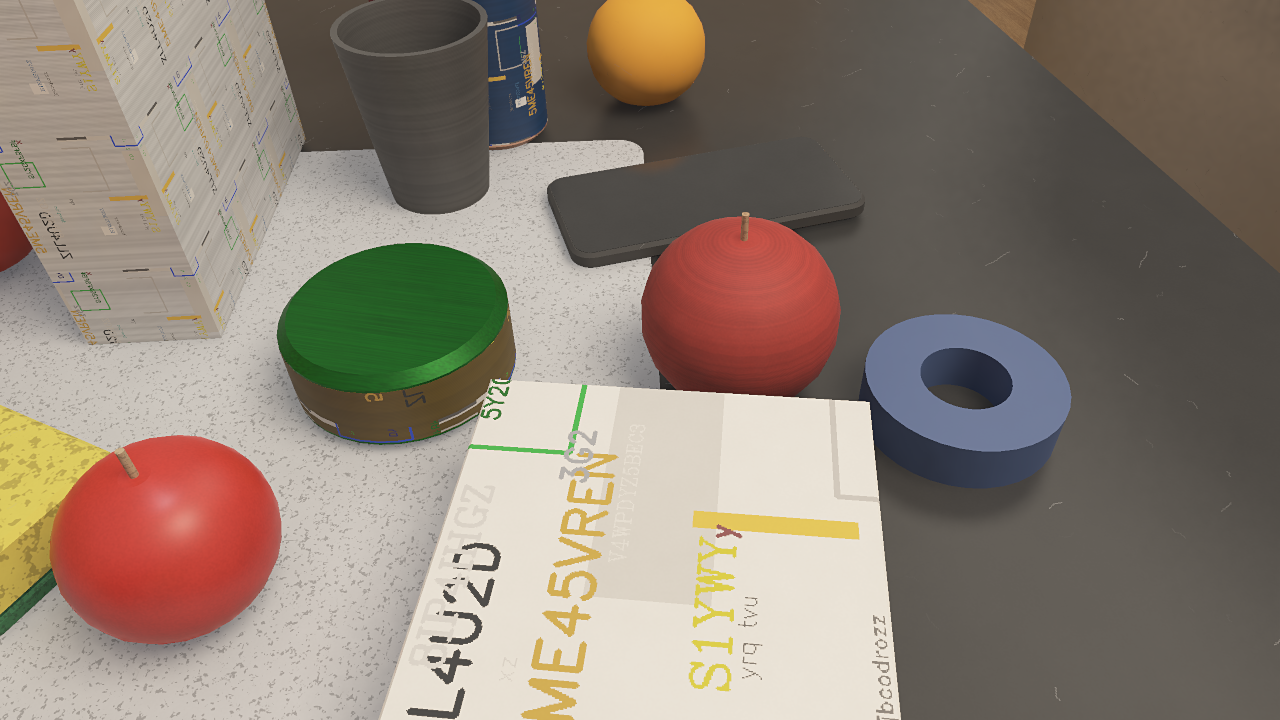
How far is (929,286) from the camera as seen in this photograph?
0.402 m

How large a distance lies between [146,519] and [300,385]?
0.088m

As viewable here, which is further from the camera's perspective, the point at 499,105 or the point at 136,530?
the point at 499,105

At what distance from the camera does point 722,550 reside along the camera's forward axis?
0.248 metres

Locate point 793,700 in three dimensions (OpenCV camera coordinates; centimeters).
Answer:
(3.6, 7.9, 21.6)

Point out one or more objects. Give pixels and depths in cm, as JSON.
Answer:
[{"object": "phone", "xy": [697, 195], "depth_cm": 44.2}]

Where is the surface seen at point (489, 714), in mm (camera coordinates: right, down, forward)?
(-35, 82, 216)

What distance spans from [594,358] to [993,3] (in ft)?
7.961

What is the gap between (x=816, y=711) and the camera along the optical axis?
0.214 metres

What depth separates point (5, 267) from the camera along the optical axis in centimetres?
41.1

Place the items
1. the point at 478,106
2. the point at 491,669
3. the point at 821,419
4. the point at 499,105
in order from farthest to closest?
the point at 499,105
the point at 478,106
the point at 821,419
the point at 491,669

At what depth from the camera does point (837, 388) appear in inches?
14.05

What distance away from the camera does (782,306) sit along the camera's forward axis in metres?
0.305

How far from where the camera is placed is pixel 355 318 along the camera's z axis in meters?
0.338

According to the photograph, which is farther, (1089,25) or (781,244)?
(1089,25)

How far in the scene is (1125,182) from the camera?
459 mm

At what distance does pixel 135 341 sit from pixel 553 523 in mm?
231

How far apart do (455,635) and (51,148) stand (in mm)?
233
